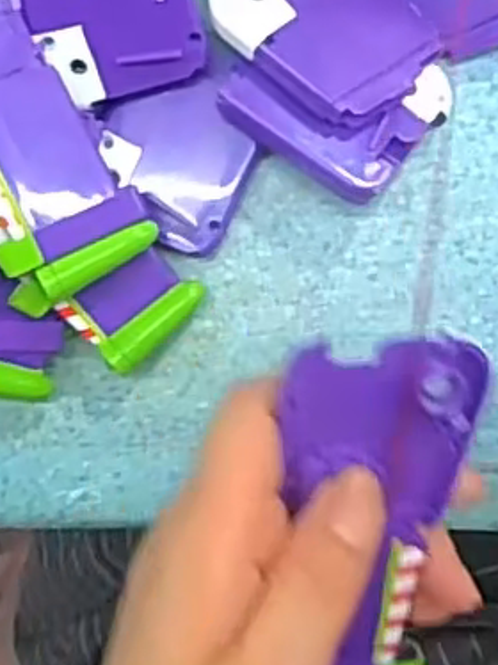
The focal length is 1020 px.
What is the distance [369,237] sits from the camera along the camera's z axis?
0.326 m

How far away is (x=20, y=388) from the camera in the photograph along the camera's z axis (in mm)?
319

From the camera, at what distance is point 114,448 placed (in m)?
0.335

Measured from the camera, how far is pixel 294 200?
1.073 feet

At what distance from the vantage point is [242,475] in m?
0.249

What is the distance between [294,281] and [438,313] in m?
0.047

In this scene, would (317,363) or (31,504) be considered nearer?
(317,363)

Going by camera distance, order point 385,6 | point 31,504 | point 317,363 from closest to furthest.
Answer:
point 317,363, point 385,6, point 31,504

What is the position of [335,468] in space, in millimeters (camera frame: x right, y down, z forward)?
(22, 34, 261)

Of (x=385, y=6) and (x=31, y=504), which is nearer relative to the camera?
(x=385, y=6)

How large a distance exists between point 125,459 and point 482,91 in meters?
0.165

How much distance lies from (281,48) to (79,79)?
6.2 cm

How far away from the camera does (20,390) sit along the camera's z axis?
32.0cm

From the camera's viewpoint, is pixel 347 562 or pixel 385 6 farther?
pixel 385 6

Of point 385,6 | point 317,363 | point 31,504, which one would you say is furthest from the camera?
point 31,504

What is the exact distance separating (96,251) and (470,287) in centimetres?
11.9

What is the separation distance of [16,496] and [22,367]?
0.155ft

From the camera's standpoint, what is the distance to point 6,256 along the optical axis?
0.290m

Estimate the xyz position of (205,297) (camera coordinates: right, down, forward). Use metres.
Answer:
(-0.014, -0.012, 0.330)

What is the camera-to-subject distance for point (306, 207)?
12.88 inches

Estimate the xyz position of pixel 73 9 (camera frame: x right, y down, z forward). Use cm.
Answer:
(-5.2, -9.5, 29.0)

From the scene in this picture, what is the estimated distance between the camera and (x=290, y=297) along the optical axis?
0.329m

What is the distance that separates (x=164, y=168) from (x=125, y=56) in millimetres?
39
